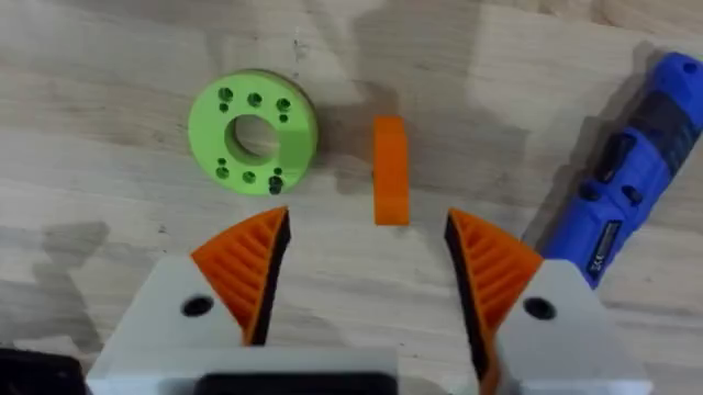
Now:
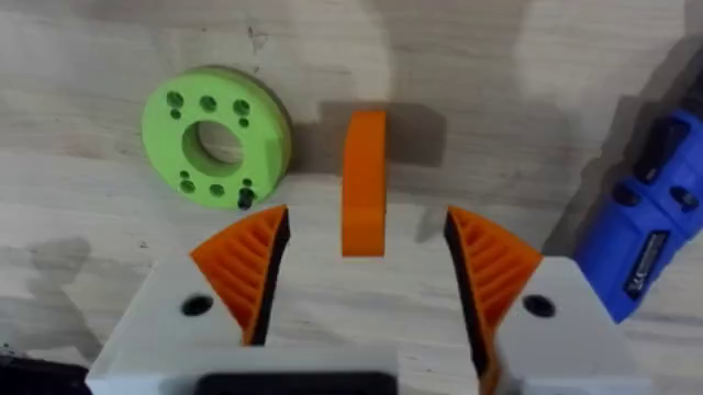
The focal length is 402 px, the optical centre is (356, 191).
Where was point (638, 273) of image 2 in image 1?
[597, 256]
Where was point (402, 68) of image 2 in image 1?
[418, 82]
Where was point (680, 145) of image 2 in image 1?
[629, 154]
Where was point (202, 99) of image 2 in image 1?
[250, 96]
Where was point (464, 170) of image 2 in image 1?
[460, 171]
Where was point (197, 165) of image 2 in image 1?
[233, 153]
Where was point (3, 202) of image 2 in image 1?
[28, 183]
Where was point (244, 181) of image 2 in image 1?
[275, 170]
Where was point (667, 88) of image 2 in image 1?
[618, 112]
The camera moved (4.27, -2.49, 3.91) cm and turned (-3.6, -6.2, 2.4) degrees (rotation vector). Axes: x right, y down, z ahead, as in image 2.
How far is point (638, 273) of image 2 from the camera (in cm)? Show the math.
In image 1: (597, 256)
Lens distortion: small
Corrected for the turn = (597, 256) rotated by (3.6, 6.2, -2.4) degrees = (661, 222)
Shift in y = 222 - 273 = -51 px
Pixels from centre = 222 - 191 = 31 px
Depth = (focal length · move down - pixels from centre · move ahead) / shift = (402 · (-2.49) - 31 · 3.91) / (-51) = (-1000.98 - 121.21) / (-51) = -1122.19 / (-51) = 22.0 cm
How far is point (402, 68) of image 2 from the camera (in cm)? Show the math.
In image 1: (418, 82)
Lens distortion: small
Corrected for the turn = (418, 82) rotated by (3.6, 6.2, -2.4) degrees = (460, 48)
Shift in x = 460 - 402 = 58 px
Pixels from centre = 460 - 356 = 104 px
Depth = (focal length · move right - pixels from centre · move ahead) / shift = (402 · 4.27 - 104 · 3.91) / 58 = (1716.54 - 406.64) / 58 = 1309.9 / 58 = 22.6 cm
